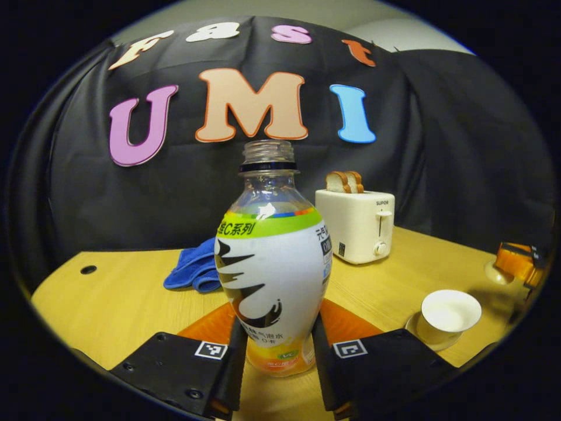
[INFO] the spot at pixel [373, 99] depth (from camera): 0.67 m
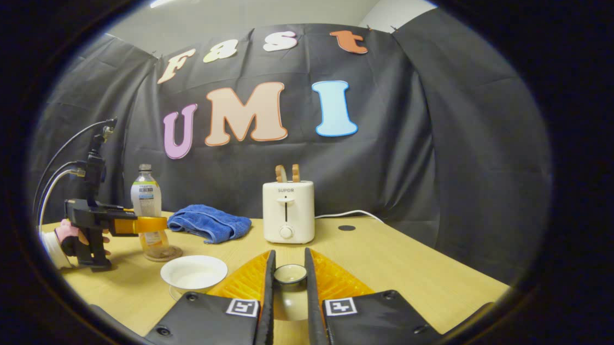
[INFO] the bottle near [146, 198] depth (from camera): 0.22 m
